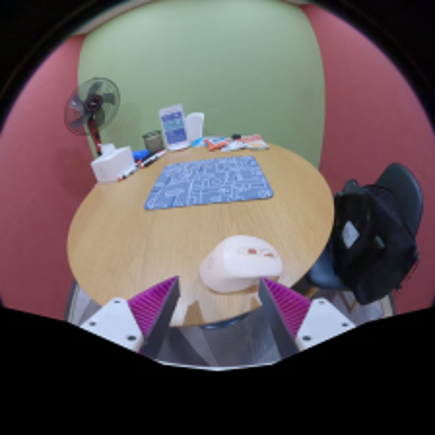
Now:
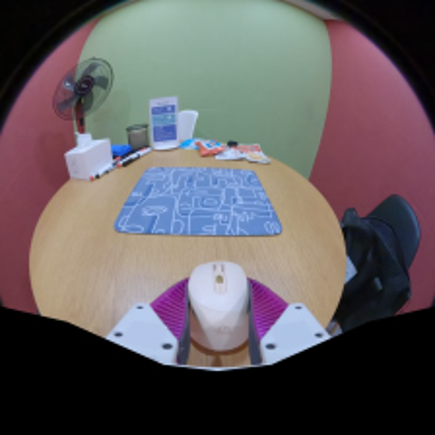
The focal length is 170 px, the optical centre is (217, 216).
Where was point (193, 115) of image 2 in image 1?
[199, 117]
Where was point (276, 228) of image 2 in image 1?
[268, 193]
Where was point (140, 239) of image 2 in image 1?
[165, 212]
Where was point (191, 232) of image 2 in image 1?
[202, 202]
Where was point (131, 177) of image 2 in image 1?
[153, 174]
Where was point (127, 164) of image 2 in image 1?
[148, 164]
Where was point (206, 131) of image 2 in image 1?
[215, 129]
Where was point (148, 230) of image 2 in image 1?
[170, 204]
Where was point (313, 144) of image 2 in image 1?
[318, 128]
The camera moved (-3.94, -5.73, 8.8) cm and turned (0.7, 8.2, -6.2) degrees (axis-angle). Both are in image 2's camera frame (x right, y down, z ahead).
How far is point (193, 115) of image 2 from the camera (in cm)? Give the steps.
In image 1: (199, 117)
Lens distortion: too large to triangulate
Depth ≈ 87.2 cm
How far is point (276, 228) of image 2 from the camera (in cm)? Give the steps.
In image 1: (268, 193)
Lens distortion: small
Without the rotation = (268, 193) rotated by (-0.7, -8.2, 6.2) degrees = (244, 200)
Shift in x = 244 - 276 = -32 px
Pixels from centre = 244 - 217 = 27 px
Depth = (focal length * move right - pixels from centre * move ahead) / shift = (170 * (-3.94) - 27 * 8.8) / (-32) = (-669.8 - 237.6) / (-32) = -907.4 / (-32) = 28.4 cm
